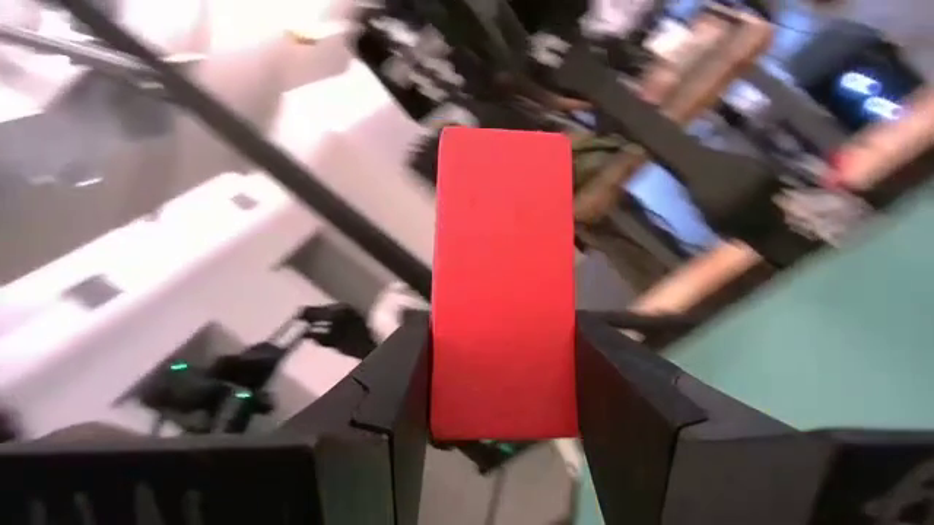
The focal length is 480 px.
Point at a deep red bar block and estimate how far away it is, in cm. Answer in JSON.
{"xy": [504, 238], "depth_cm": 10.7}
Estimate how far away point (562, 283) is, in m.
0.106
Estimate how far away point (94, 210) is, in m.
3.353
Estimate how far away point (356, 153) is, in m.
3.977
